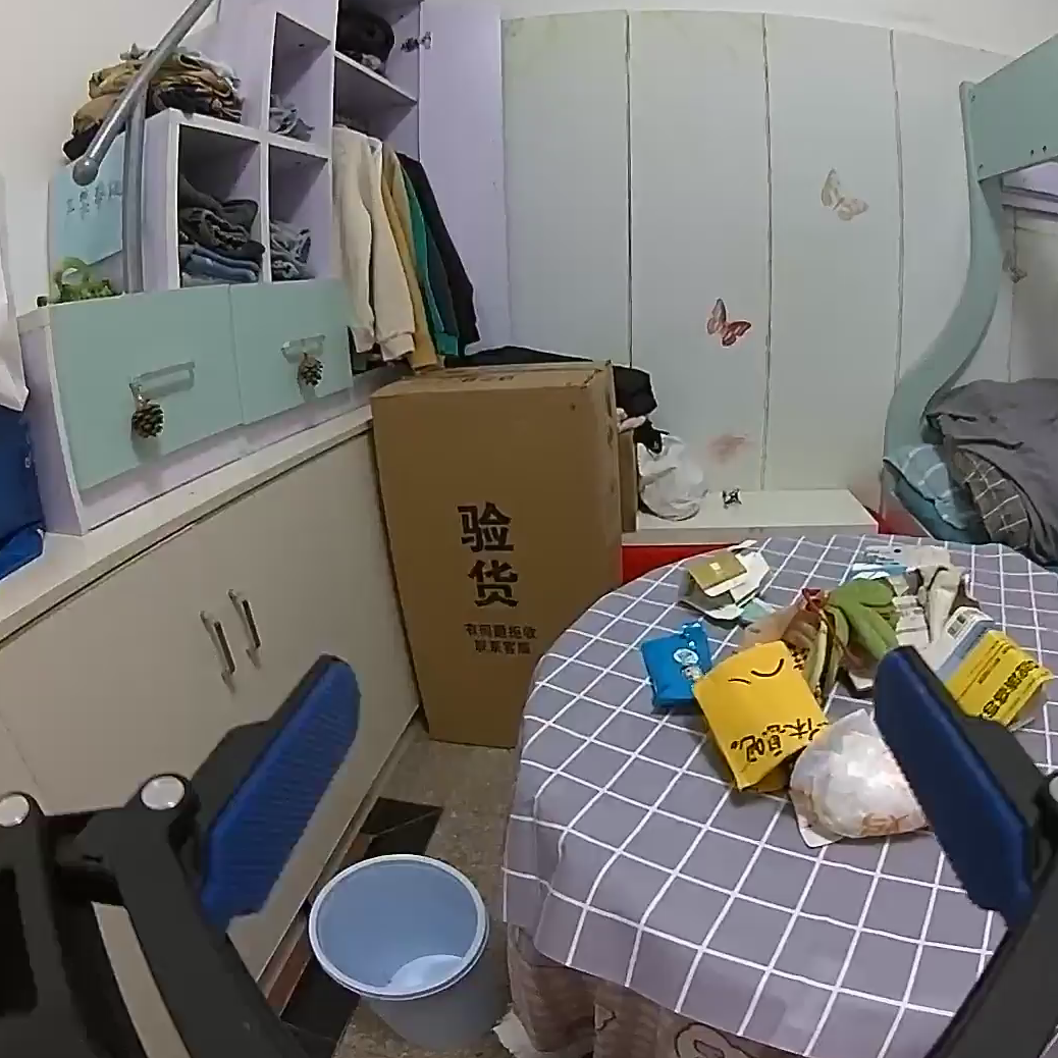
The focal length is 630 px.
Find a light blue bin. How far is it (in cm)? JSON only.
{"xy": [402, 929], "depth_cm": 74.8}
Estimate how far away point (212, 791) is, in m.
0.064
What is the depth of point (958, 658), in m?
0.388
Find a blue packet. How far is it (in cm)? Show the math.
Location: (673, 662)
Edges: (648, 674), (712, 657)
Span in the image = sqrt((712 - 648)^2 + (674 - 657)^2) = 66 px
Real span ≈ 5.0 cm
Distance = focal length * real span / span in the image = 630 * 5.0 / 66 = 47.7 cm
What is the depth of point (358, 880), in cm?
70.5
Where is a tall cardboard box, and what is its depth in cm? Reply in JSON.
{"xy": [497, 468], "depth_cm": 114.7}
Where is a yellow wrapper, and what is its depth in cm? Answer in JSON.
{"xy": [758, 702], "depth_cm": 35.1}
